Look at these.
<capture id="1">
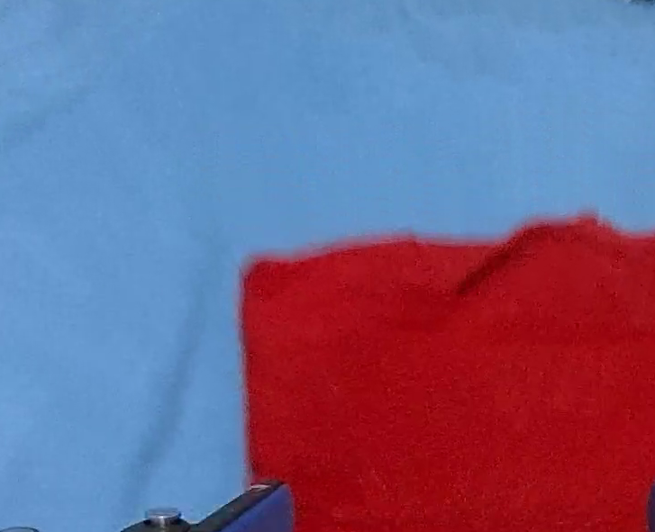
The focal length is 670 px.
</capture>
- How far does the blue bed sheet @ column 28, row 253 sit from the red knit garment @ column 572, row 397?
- 10in
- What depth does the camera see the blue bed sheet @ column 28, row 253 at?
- 12in
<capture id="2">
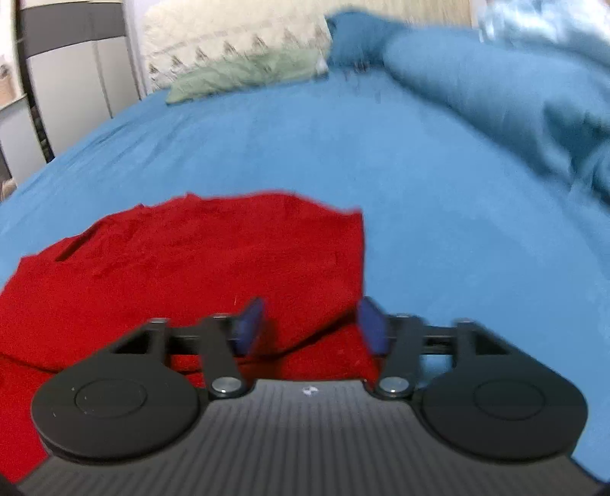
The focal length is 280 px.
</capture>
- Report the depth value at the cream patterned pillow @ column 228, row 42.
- 44in
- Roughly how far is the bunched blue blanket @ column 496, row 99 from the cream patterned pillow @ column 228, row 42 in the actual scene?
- 51in
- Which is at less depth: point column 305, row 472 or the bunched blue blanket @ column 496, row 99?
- Point column 305, row 472
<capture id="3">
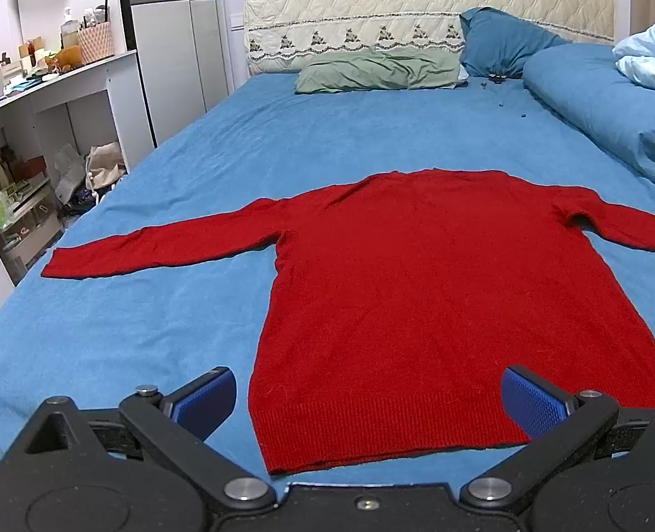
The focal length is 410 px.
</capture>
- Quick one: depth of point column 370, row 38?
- 65in
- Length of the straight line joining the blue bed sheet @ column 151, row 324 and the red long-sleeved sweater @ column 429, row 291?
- 10in
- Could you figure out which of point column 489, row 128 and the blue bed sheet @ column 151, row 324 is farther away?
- Point column 489, row 128
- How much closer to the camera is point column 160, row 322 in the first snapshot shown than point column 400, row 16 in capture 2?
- 30in
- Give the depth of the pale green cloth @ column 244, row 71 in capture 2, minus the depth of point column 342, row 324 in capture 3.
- 23in
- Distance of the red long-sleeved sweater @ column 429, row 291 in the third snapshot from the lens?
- 14in
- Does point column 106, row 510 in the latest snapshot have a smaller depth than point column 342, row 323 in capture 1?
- Yep
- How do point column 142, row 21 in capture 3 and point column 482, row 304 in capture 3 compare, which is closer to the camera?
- Point column 482, row 304 in capture 3
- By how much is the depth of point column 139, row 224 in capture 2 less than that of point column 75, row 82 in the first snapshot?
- 8in
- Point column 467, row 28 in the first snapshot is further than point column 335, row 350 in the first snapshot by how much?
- 16in
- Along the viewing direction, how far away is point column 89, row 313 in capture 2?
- 6in
